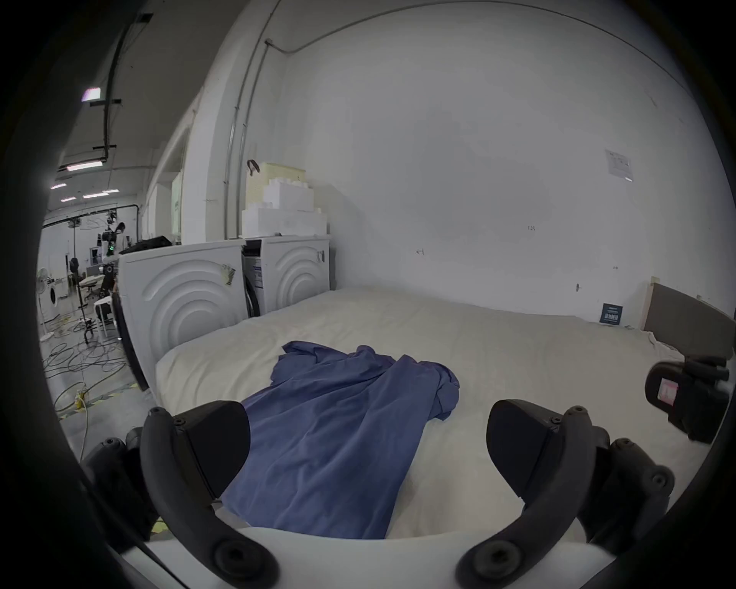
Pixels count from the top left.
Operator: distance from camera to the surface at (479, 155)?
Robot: 96 cm.
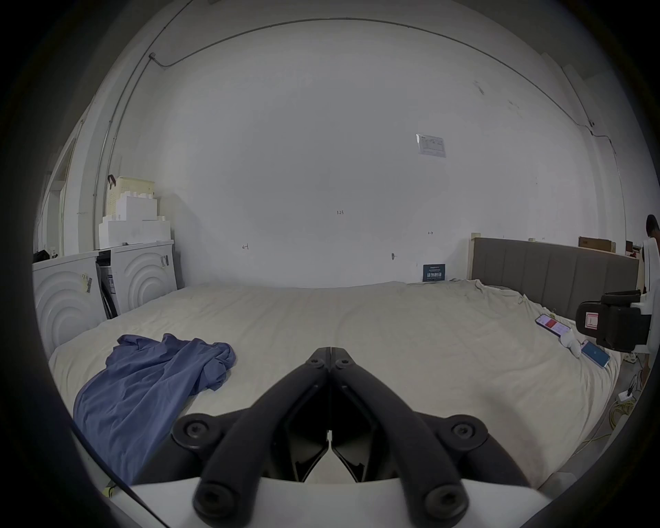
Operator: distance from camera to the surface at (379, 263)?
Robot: 123 cm.
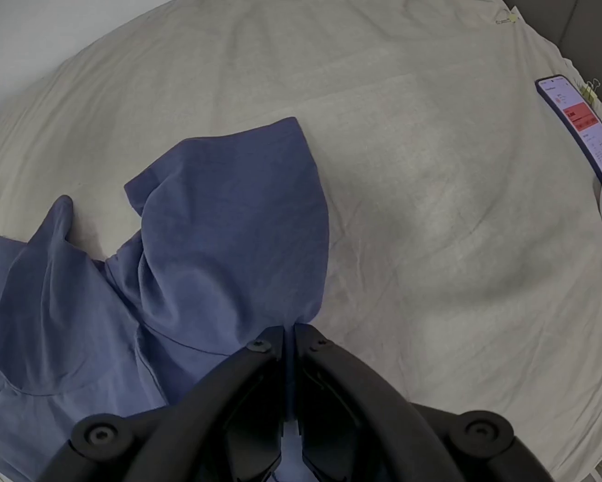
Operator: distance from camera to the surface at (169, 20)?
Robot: 38 cm.
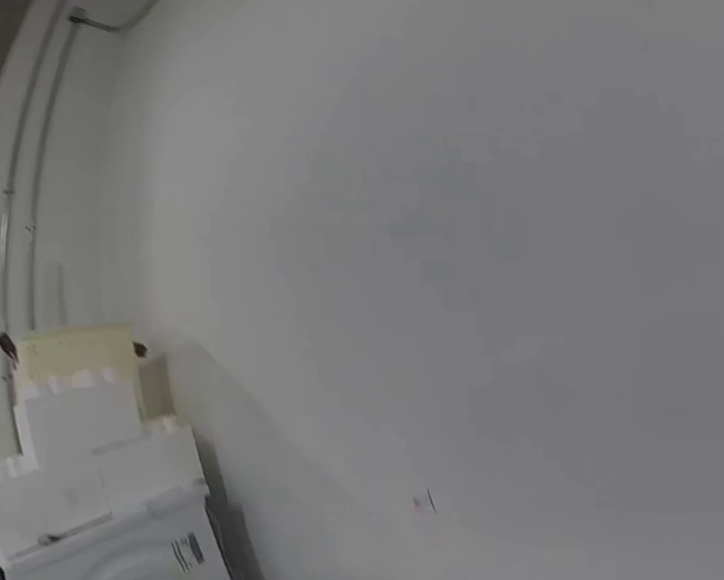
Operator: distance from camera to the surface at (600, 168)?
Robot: 61 cm.
